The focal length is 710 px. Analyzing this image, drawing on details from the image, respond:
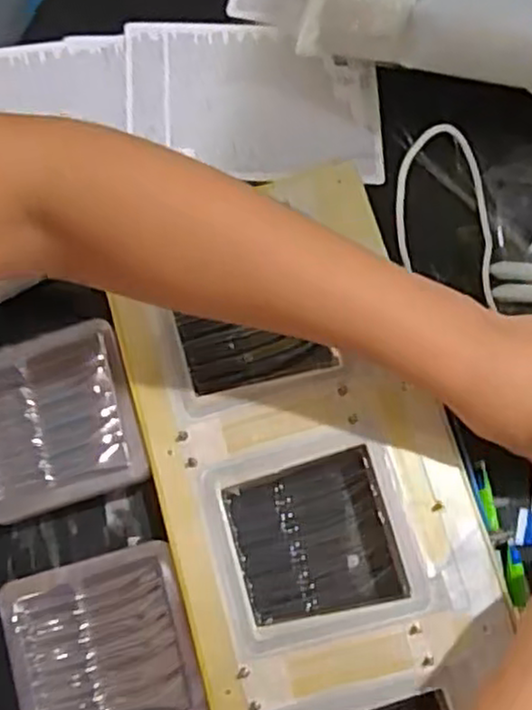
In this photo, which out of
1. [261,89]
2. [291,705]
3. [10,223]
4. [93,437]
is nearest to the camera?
[10,223]

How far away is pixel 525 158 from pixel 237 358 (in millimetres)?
233

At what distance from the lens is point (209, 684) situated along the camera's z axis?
37.2 cm

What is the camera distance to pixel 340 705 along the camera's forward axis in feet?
1.197

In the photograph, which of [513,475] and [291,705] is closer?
[291,705]

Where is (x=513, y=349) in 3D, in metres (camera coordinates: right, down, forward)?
(0.116, -0.002, 0.347)

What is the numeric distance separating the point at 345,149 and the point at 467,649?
1.045 feet

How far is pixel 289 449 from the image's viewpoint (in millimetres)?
403

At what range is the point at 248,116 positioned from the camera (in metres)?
0.486

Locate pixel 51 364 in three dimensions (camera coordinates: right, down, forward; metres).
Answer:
(-0.133, 0.006, 0.434)

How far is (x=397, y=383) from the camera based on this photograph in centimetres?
41.2

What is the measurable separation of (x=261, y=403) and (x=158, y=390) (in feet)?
0.200

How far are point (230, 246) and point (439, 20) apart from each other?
0.216 m

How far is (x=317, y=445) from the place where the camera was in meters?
0.403

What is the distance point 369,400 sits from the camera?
1.347 ft

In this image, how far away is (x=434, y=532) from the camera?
390mm

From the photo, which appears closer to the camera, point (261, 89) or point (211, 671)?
point (211, 671)

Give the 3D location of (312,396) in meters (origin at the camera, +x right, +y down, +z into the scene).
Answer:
(0.026, 0.024, 0.412)

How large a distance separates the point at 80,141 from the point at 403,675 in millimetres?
307

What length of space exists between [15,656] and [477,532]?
271 mm

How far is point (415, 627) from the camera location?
375mm

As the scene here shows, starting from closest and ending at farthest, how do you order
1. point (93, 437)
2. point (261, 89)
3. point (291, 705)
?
point (291, 705)
point (93, 437)
point (261, 89)
